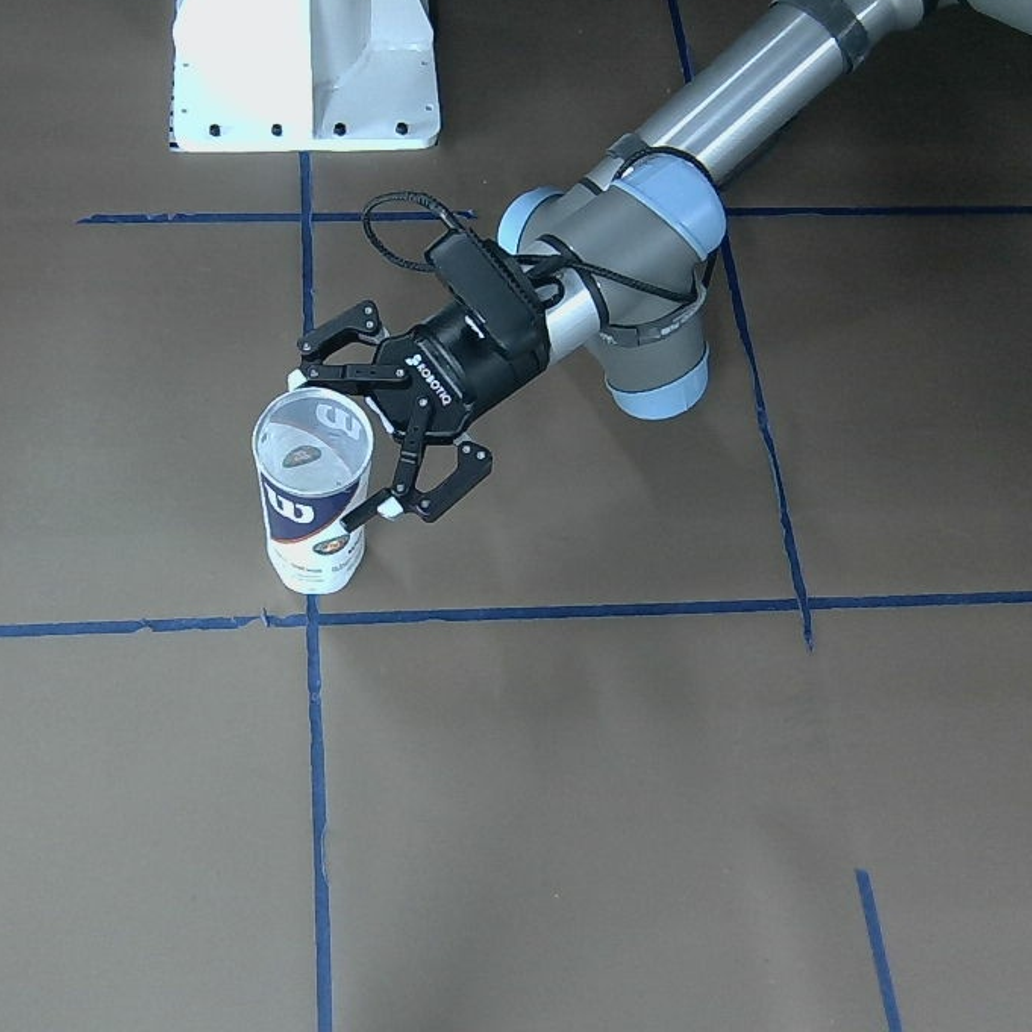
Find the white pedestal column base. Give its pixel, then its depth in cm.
(279, 46), 99.8 cm
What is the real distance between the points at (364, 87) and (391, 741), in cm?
64.4
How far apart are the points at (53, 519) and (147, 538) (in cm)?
8.1
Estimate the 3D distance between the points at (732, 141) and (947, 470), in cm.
35.4
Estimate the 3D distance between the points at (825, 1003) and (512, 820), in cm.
24.4
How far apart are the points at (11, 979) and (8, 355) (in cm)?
50.5
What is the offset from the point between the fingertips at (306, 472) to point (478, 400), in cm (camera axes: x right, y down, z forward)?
11.1, -4.5, -1.6
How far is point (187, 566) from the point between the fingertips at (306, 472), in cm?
20.6
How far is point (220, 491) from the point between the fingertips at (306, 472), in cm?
20.8
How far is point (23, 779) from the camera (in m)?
0.779
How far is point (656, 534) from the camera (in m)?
0.882
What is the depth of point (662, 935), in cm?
75.1
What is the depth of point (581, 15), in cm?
112.4
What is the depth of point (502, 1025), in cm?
72.3
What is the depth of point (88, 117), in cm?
103.2
